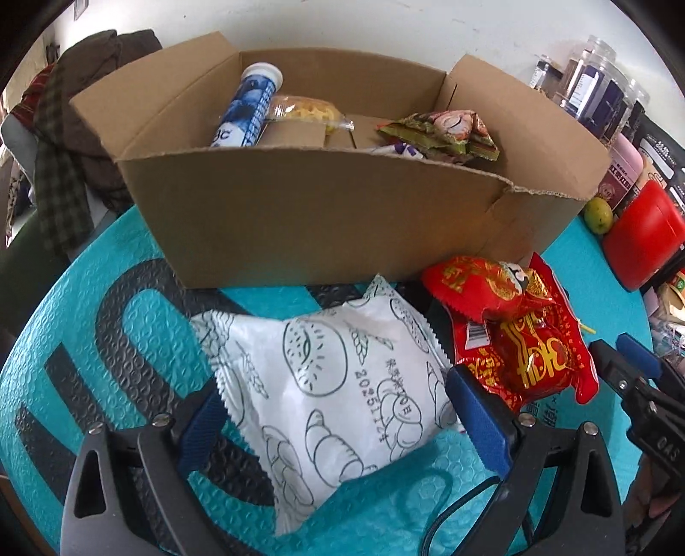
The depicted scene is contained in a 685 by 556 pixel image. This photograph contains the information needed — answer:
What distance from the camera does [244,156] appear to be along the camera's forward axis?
0.209ft

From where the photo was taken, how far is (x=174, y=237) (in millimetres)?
92

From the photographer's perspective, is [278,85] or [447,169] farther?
[278,85]

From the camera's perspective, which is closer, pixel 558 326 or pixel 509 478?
pixel 509 478

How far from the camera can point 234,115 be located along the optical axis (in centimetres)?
12.5

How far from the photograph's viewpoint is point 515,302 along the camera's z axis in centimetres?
9.9

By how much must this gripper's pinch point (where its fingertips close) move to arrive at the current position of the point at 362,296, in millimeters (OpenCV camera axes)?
(12, -31, 11)

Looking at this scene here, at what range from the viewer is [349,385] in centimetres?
7.5

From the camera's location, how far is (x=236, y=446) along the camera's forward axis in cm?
9.4

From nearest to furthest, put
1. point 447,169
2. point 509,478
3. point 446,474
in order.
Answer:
1. point 509,478
2. point 447,169
3. point 446,474

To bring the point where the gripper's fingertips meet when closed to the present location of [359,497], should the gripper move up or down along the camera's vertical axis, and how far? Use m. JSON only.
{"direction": "down", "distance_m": 0.057}

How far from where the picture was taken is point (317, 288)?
14.0 centimetres

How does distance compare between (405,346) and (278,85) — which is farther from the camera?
(278,85)

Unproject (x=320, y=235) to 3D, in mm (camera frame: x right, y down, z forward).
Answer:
(-8, -21, 100)

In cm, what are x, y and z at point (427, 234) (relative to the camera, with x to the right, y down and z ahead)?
(3.6, -2.3, 10.4)

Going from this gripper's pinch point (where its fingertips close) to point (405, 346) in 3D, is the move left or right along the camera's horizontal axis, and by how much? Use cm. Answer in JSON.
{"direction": "right", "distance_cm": 2.3}

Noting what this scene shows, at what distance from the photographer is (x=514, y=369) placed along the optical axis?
0.114m

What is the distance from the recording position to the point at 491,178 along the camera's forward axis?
7.5 cm

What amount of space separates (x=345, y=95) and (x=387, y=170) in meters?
0.241

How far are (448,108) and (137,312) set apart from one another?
13.30 inches

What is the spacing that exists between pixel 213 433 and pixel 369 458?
0.184 feet

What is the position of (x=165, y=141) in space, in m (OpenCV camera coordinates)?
(-0.082, -0.069, 0.088)

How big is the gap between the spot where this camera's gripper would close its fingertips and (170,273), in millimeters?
111

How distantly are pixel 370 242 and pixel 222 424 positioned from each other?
9.5 cm

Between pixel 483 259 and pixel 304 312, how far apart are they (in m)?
0.093

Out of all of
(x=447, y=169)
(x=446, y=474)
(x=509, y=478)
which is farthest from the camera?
(x=446, y=474)

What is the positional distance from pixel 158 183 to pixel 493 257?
15.8cm
